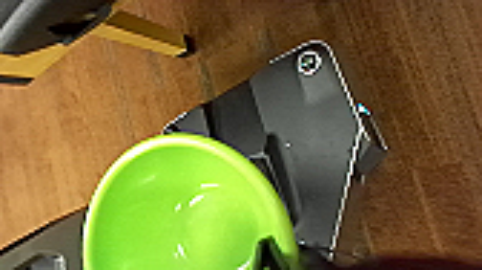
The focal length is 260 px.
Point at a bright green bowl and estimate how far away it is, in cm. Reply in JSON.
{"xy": [187, 208], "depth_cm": 17.5}
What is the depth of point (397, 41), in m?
0.771
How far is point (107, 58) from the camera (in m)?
1.512
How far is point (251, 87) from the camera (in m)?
0.715
